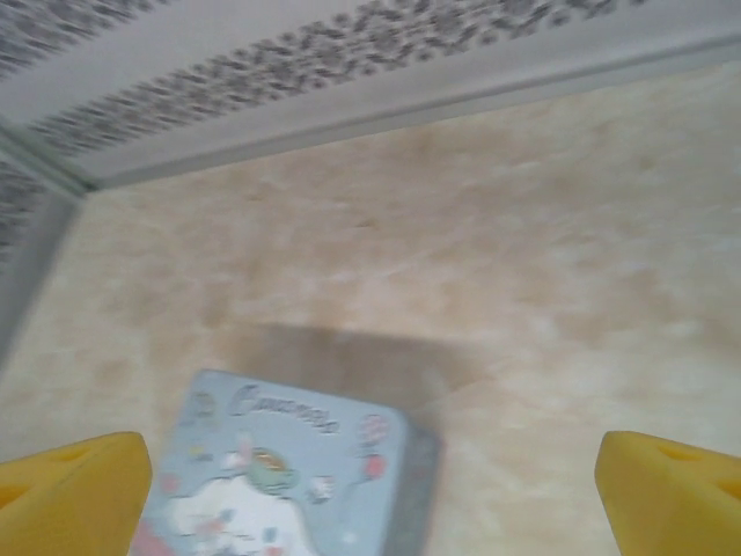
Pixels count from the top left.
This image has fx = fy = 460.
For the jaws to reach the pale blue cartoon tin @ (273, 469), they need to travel 6 centimetres left, 15 centimetres down and 13 centimetres forward.
